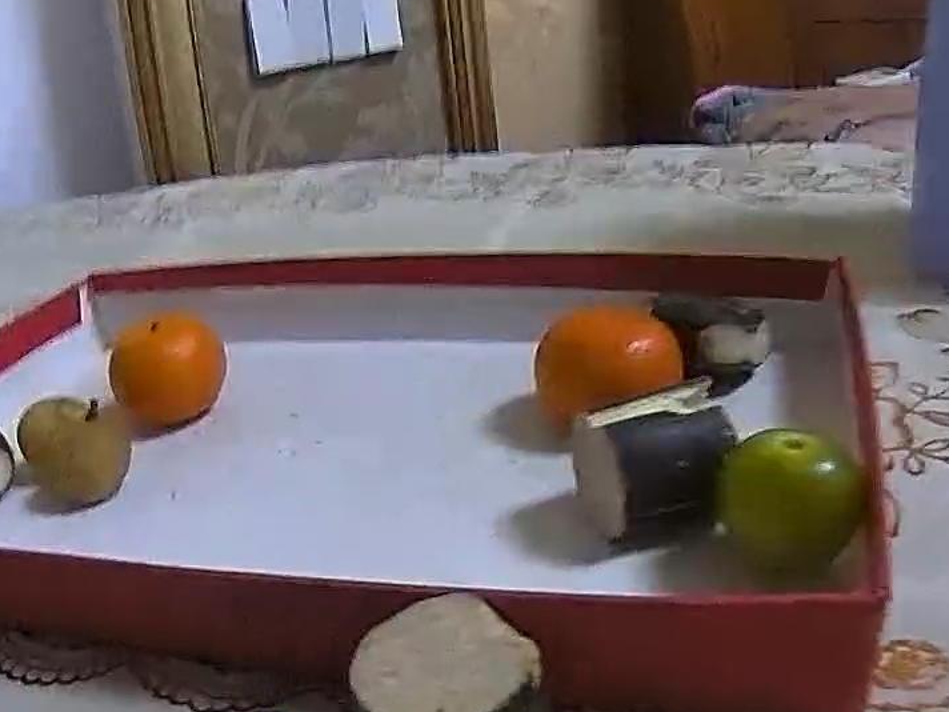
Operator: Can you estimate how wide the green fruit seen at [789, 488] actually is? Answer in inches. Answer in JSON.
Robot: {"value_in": 1.3}
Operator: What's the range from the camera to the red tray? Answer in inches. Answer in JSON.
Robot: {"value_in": 11.7}
